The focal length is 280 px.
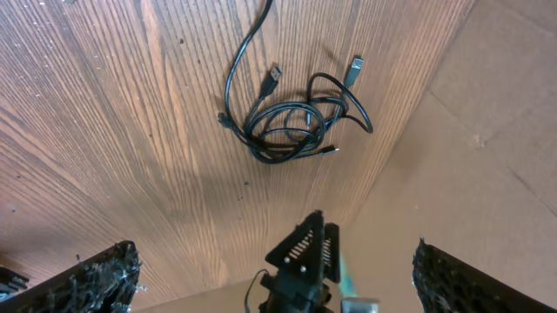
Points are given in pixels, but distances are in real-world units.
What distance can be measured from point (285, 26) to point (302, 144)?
0.197m

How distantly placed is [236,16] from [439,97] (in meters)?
0.336

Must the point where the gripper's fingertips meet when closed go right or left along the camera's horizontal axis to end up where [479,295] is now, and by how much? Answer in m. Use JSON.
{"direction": "right", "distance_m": 0.048}

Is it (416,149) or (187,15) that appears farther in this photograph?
(416,149)

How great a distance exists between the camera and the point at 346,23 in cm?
32.5

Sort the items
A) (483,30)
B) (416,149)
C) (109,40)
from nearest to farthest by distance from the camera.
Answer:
(109,40)
(483,30)
(416,149)

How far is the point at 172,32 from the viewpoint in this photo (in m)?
0.277

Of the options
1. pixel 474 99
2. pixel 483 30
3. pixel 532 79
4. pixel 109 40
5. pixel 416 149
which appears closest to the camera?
pixel 109 40

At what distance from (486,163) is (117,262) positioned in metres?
0.453

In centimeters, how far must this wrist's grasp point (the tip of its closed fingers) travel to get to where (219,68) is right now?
27.2

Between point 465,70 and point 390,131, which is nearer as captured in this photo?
point 465,70

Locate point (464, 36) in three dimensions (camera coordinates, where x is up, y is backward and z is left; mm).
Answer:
(163, -379, -250)

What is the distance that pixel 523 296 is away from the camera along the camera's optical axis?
6.2 centimetres

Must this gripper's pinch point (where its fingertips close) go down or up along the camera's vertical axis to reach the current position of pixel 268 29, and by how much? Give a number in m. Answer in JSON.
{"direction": "up", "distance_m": 0.170}

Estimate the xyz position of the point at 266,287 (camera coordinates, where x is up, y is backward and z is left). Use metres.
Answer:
(-0.151, -0.326, 0.015)

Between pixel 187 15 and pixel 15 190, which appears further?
pixel 15 190

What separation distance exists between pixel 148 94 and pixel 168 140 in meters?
0.079

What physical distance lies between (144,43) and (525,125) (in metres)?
0.432

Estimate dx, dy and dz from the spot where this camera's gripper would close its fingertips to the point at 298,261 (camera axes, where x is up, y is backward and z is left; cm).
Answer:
(-8.3, -22.1, -2.2)

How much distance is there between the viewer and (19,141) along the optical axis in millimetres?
319

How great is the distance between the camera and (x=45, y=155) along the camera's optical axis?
0.343 meters

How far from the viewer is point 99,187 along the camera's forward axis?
413 mm

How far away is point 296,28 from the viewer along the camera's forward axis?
311 millimetres

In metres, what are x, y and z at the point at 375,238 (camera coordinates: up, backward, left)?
(-0.208, -0.718, -0.244)

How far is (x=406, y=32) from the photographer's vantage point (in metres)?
0.358

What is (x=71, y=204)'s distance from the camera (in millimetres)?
424

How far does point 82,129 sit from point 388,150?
511 millimetres
